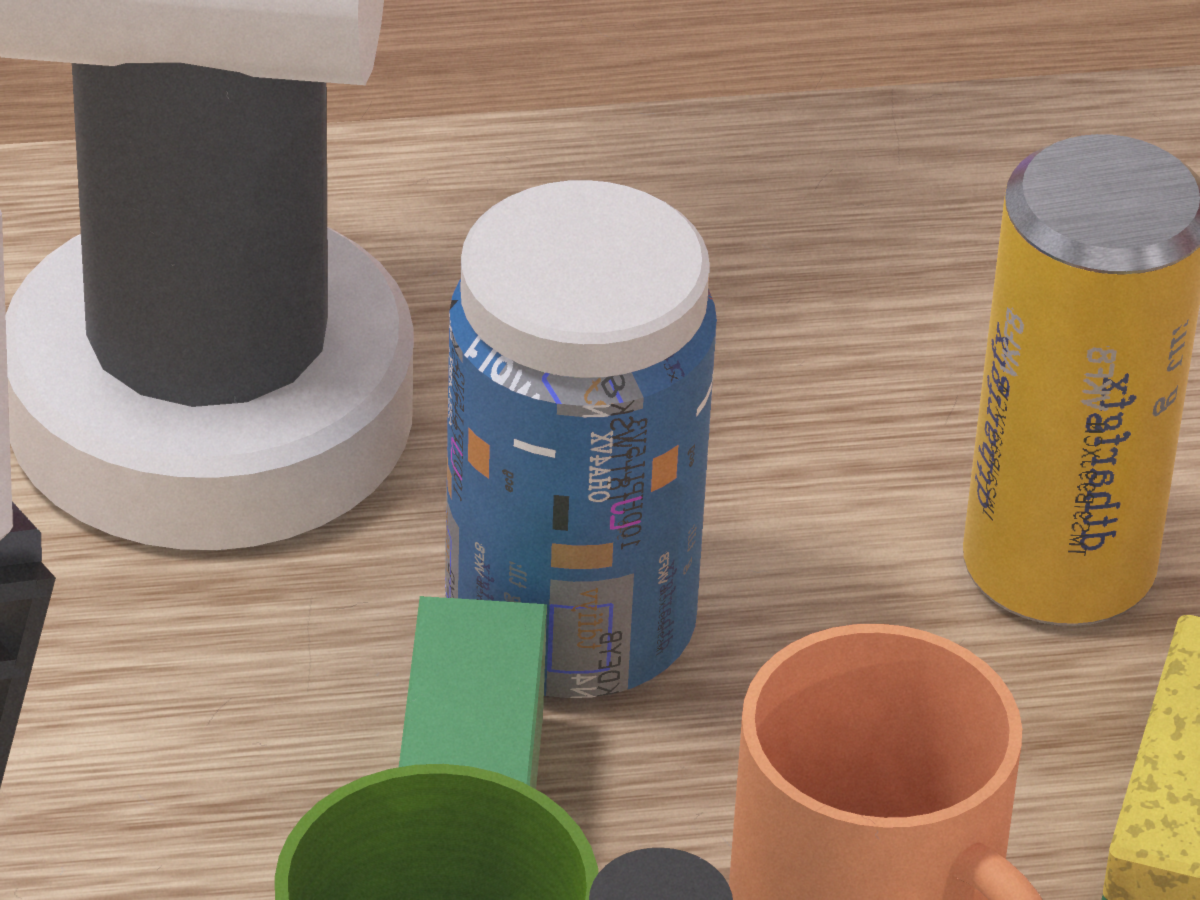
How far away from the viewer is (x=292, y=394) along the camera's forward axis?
51.05 inches

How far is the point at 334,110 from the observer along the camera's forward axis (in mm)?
2555

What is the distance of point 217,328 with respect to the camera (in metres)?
1.274

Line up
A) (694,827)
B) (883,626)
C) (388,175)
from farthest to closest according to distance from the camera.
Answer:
(388,175)
(694,827)
(883,626)

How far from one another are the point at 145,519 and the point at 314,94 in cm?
12.9

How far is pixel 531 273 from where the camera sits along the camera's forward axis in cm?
119.1

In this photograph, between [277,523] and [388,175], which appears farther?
[388,175]

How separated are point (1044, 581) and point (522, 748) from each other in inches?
6.50

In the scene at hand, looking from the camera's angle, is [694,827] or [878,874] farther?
[694,827]

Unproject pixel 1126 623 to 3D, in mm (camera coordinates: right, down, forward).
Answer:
(142, 47, 1293)

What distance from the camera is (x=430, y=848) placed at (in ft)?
3.646

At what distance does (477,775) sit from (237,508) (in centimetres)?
21.0

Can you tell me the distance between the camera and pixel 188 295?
1.264 meters

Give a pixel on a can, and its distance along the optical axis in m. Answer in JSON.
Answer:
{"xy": [1084, 378], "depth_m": 1.225}

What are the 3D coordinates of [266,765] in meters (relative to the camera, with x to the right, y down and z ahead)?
(-0.086, 0.082, 1.245)

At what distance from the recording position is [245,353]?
1.282m

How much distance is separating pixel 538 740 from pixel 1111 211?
19.9 cm

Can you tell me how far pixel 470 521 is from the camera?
123.3cm
